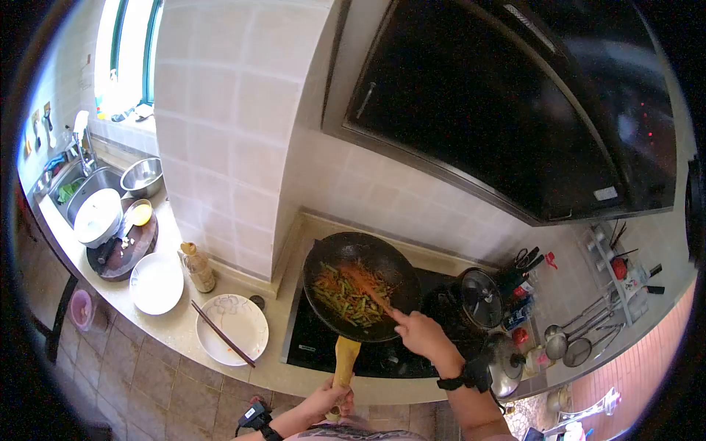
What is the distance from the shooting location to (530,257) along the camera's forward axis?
73.8cm

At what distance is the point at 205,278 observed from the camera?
0.46 m

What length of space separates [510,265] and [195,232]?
3.703 ft

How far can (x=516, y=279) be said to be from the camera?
2.459 feet

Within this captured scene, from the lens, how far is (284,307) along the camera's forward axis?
1.878 feet

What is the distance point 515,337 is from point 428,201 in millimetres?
713

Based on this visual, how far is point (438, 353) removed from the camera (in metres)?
0.30

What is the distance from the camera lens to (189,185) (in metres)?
0.37

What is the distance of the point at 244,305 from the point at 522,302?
1.03 metres

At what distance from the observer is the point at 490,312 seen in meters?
0.72

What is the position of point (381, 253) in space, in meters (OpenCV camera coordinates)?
(0.072, 0.127, 0.698)

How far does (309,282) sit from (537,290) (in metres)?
0.94

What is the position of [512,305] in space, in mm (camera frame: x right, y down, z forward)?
(640, 380, 719)

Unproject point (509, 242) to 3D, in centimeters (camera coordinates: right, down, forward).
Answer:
(63.5, 12.3, 79.1)

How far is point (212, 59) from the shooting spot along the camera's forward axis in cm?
20.9

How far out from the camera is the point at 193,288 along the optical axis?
47.5cm

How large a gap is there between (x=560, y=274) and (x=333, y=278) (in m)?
1.03

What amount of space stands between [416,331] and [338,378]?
0.18 metres
